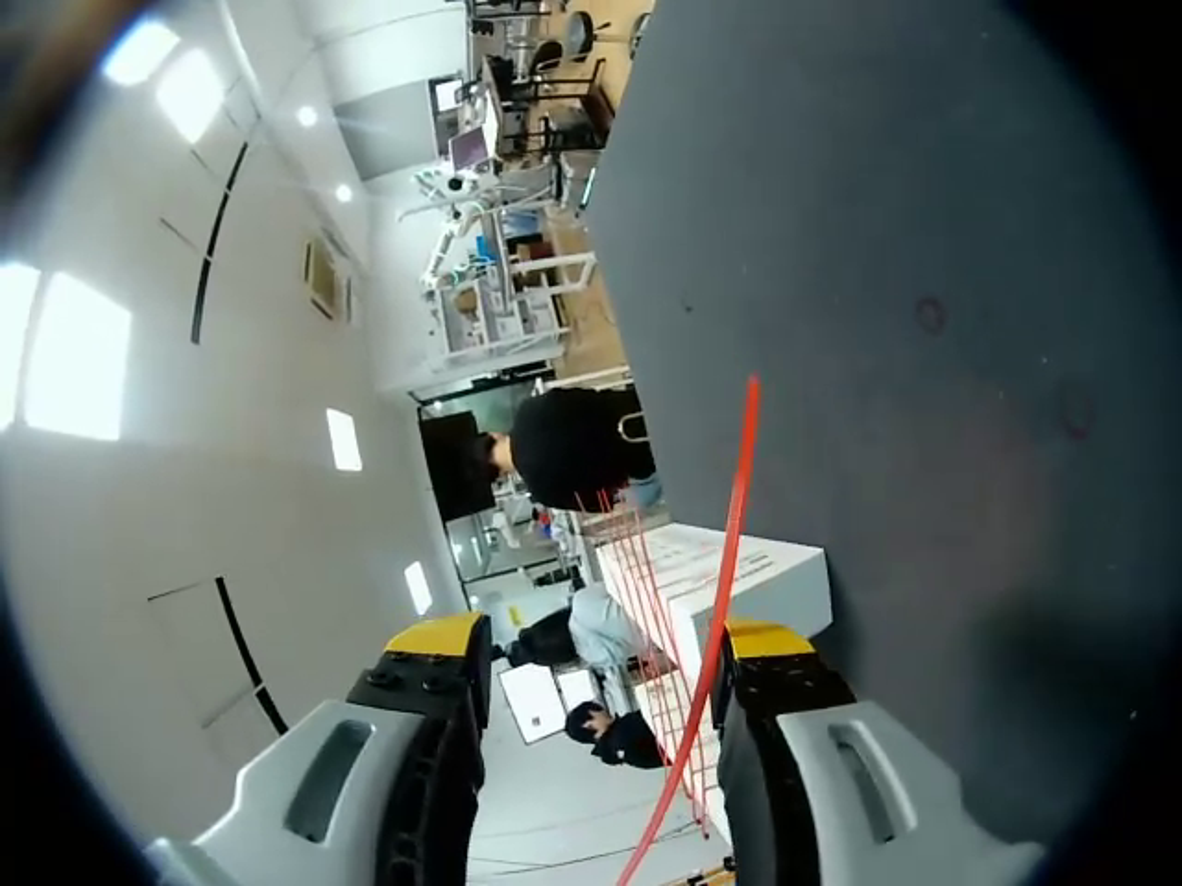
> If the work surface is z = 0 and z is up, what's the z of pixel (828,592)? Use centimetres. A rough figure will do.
0
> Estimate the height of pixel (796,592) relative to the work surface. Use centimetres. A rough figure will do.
3
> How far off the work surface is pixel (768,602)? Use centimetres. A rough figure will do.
5
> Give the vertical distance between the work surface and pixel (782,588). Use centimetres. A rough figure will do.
4
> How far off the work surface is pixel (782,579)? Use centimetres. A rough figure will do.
4
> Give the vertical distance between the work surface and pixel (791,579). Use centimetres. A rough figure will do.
3
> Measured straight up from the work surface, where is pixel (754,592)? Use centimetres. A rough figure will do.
6
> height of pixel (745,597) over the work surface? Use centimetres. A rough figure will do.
7
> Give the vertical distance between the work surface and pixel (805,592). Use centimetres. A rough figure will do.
2
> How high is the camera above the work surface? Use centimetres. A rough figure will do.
18
